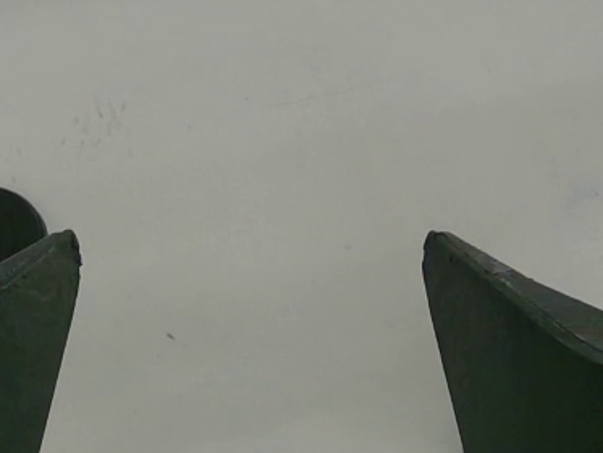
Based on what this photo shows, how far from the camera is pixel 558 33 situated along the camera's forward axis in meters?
0.552

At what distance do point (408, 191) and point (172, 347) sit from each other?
0.659 feet

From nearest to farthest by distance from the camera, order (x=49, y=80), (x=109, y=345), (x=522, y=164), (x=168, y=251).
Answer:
(x=109, y=345) → (x=168, y=251) → (x=522, y=164) → (x=49, y=80)

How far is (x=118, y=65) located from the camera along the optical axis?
21.13 inches

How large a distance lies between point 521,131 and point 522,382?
0.434 m

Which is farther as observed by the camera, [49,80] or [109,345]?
[49,80]

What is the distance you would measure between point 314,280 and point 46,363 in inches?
12.45

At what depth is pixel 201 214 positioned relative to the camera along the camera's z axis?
0.463 metres

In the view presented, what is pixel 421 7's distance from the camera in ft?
1.868

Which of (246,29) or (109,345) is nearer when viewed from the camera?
(109,345)

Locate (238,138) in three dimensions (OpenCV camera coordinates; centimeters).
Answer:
(-5.0, -7.0, 49.7)

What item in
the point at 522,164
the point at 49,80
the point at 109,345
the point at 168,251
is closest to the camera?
the point at 109,345

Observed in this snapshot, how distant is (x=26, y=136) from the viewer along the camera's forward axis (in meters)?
0.499

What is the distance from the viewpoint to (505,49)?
0.543 meters

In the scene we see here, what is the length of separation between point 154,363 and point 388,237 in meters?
0.180

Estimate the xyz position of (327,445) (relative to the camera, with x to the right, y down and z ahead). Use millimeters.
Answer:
(14, 128, 386)

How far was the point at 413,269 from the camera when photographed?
0.442m

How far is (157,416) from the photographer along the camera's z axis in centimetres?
39.3

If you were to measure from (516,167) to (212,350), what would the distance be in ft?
0.852

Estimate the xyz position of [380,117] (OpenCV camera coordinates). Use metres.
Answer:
(0.063, -0.087, 0.507)

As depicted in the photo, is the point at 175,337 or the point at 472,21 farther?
the point at 472,21

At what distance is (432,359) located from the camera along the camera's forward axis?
1.349 feet

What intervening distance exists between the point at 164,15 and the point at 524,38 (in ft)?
1.058
